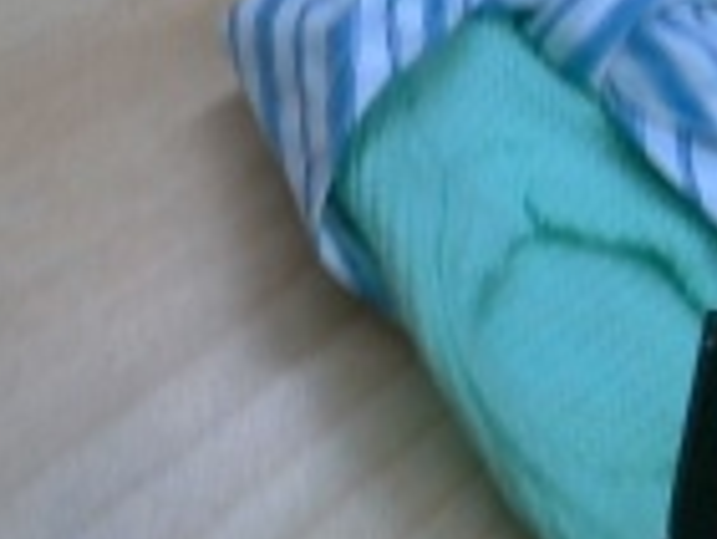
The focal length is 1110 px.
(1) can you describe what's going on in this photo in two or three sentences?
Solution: a bundle of fabric, part plain green and part blue and white striped, is lying on a light wood-look surface. the picture is pretty blurry, and a bit of something black pokes in at the right edge.
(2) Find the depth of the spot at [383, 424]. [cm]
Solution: 16.8
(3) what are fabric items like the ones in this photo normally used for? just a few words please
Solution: wearing or covering things
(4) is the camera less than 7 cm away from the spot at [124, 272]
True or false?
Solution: false
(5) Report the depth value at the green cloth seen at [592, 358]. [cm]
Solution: 17.7
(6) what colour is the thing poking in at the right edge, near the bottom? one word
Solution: black
